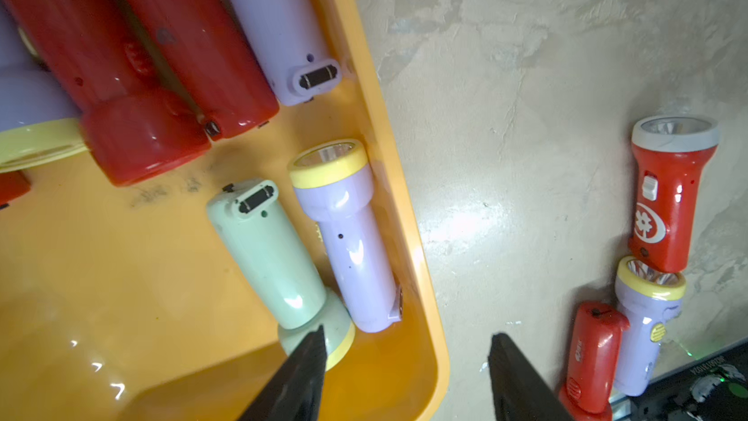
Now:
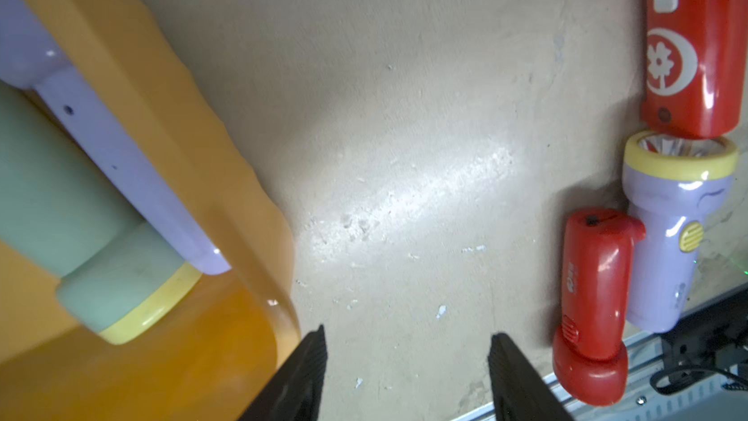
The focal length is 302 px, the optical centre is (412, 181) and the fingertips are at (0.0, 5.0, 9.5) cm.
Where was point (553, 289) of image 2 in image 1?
[562, 355]
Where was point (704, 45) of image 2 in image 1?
[670, 223]
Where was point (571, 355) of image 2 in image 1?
[573, 407]
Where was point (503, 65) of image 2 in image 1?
[551, 210]
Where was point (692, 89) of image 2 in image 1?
[662, 244]
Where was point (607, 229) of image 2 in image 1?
[605, 320]
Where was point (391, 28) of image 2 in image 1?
[492, 184]
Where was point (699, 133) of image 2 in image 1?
[664, 269]
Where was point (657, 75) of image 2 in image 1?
[641, 229]
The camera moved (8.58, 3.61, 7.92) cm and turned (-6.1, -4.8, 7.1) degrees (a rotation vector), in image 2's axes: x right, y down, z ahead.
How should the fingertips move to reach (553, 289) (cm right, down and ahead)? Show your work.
In image 1: (562, 355)
Lens distortion: small
With the camera's turn undone = (562, 355) rotated by (6.1, 4.8, -7.1) degrees = (605, 301)
Disparity in x = 605 − 553 = 52 px
Pixels from centre = 605 − 412 = 193 px
Depth = (focal length × move right − pixels from centre × move ahead) ÷ disparity = (302 × 8.58 − 193 × 7.92) ÷ 52 = (2591.16 − 1528.56) ÷ 52 = 1062.6 ÷ 52 = 20.4 cm
Right of the camera ≈ 9.6 cm
Down from the camera ≈ 6.9 cm
Offset = (right, down, depth) − fingertips = (9.6, 6.9, 20.4) − (0.0, 5.0, 9.5) = (9.6, 1.9, 10.9) cm
Between the fingers? no
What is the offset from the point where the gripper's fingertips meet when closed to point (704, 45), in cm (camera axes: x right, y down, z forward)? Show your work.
In image 1: (670, 223)
Lens distortion: small, but non-square pixels can throw off triangulation
Depth ≈ 13.5 cm
Right of the camera ≈ 13.2 cm
Down from the camera ≈ -5.7 cm
Offset = (right, down, depth) − fingertips = (13.2, -5.7, 13.5) − (0.0, 5.0, 9.5) = (13.2, -10.7, 4.0) cm
Between the fingers? no
